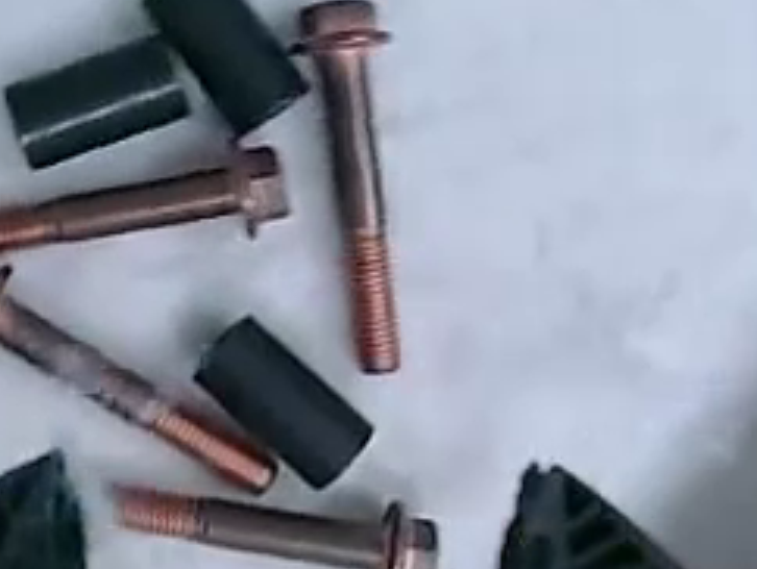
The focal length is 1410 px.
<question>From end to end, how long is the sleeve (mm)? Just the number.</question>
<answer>35</answer>
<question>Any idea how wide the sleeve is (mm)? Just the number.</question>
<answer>18</answer>
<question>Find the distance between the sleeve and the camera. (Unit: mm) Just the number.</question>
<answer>262</answer>
